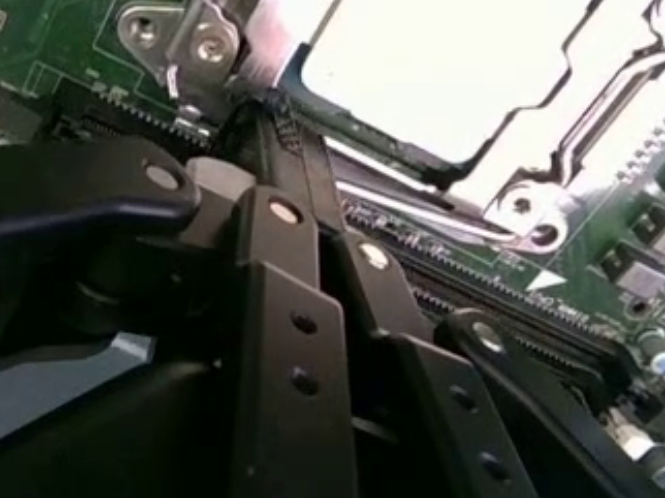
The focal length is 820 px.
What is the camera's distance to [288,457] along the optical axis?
0.074m

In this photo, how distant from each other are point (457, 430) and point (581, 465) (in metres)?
0.024

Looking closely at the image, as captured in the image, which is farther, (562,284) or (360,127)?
(562,284)

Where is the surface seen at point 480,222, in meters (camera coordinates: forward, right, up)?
(0.177, 0.030, 0.006)

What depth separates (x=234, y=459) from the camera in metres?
0.071

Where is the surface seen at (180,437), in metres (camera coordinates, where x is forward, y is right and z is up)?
(0.080, -0.015, -0.018)

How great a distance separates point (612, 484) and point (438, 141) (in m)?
0.075

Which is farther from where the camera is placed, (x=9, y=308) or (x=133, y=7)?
(x=133, y=7)

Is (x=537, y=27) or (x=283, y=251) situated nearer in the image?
(x=283, y=251)

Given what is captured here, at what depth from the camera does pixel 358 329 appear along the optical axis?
0.110 metres

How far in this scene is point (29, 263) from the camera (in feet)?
0.308

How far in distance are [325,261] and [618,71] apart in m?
0.073

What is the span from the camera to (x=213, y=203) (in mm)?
121

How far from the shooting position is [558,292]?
0.193 m

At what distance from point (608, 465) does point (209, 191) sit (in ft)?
0.214

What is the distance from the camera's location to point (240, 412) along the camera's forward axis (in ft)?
0.251

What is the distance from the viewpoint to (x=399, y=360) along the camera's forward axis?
10.2 centimetres
